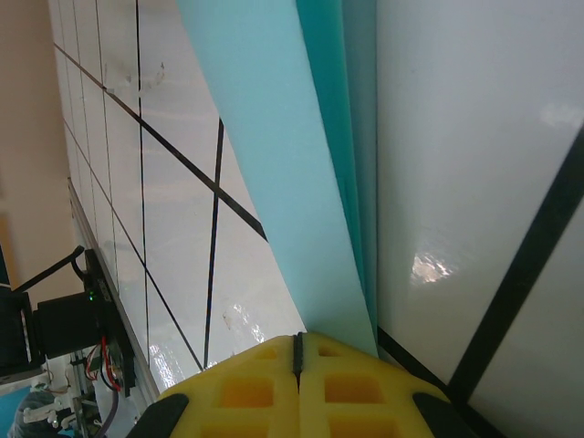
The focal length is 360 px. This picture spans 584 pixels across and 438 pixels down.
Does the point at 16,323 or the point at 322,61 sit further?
the point at 16,323

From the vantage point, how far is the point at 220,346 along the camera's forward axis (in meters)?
0.156

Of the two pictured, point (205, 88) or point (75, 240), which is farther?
point (75, 240)

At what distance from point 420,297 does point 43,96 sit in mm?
633

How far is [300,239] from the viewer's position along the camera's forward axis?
88 millimetres

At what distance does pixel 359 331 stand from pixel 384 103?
48 millimetres

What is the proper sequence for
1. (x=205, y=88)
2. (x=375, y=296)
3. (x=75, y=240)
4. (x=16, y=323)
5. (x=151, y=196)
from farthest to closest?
(x=75, y=240), (x=16, y=323), (x=151, y=196), (x=205, y=88), (x=375, y=296)

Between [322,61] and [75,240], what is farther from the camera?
[75,240]

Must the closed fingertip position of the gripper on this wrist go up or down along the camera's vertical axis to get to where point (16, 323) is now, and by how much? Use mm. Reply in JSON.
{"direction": "down", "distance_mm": 64}

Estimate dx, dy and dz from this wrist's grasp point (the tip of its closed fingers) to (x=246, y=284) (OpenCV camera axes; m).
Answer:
(-0.018, -0.013, 0.034)

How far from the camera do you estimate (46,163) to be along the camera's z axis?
1.884 feet

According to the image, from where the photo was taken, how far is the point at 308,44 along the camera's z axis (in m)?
0.070

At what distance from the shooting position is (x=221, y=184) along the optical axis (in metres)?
0.130

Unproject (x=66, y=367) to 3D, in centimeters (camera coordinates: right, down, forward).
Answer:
(-75.0, 48.0, 118.6)

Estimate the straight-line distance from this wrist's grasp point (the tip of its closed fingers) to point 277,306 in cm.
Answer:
2.2

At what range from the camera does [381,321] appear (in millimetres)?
78

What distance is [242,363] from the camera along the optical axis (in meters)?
0.075

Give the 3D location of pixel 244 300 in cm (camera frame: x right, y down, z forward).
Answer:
(-1.7, 2.8, 13.1)

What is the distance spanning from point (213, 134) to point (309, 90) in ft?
0.210

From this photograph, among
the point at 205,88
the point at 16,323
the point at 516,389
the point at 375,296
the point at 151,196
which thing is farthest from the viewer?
the point at 16,323

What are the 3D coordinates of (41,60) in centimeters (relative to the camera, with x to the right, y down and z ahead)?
(-35.4, -22.9, 50.4)

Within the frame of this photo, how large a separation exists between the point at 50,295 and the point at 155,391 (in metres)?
0.538

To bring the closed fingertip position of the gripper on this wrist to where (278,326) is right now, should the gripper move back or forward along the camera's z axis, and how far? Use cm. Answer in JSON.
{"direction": "forward", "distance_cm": 2.0}

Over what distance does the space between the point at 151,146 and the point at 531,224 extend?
7.22 inches

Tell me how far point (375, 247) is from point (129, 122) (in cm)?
20.3

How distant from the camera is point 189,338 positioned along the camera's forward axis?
0.629 feet

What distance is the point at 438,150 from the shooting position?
0.200 ft
